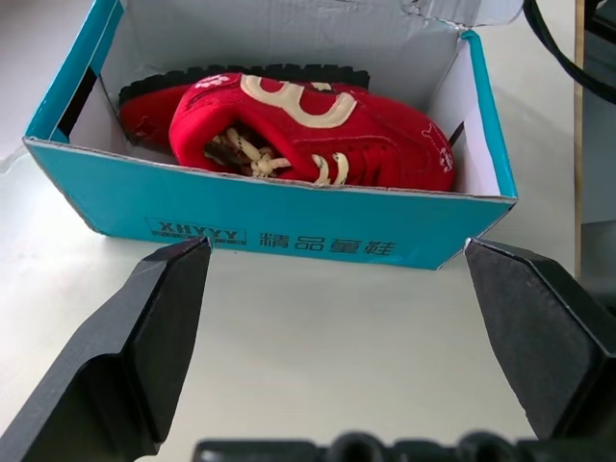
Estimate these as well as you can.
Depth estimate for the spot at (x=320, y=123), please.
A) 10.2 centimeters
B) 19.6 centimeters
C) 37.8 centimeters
B

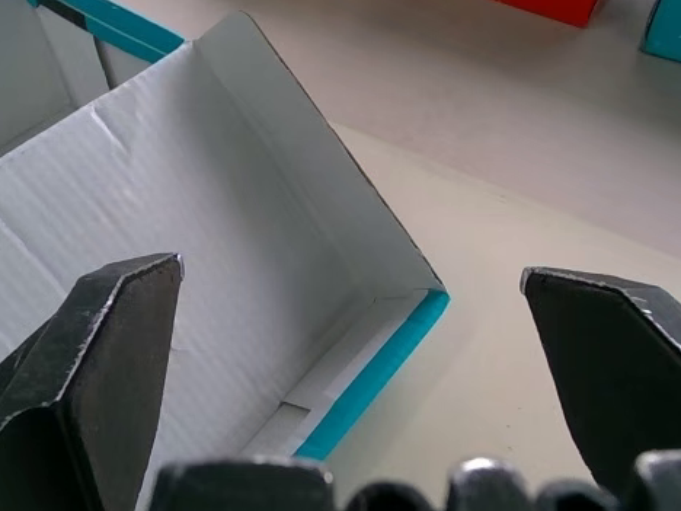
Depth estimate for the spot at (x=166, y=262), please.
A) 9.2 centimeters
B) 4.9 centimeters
A

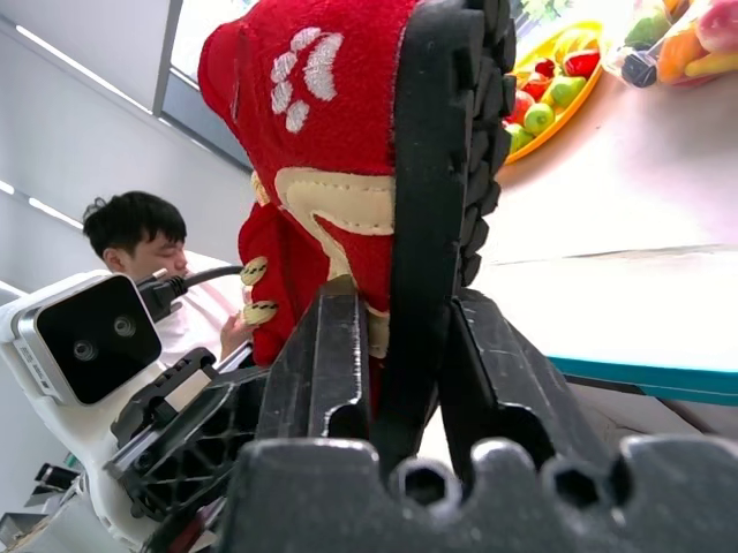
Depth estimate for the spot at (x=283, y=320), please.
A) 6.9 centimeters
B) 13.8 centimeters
B

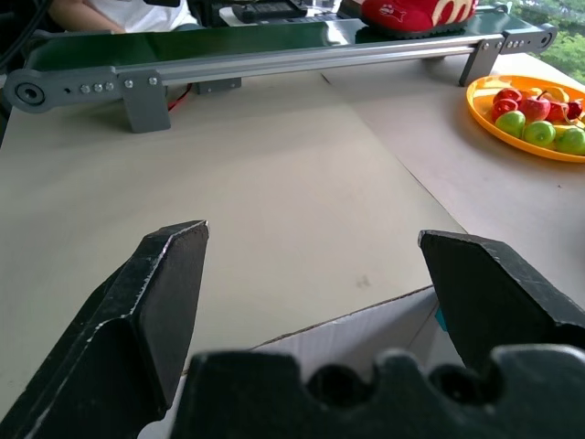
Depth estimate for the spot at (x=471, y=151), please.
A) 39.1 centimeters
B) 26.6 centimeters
A

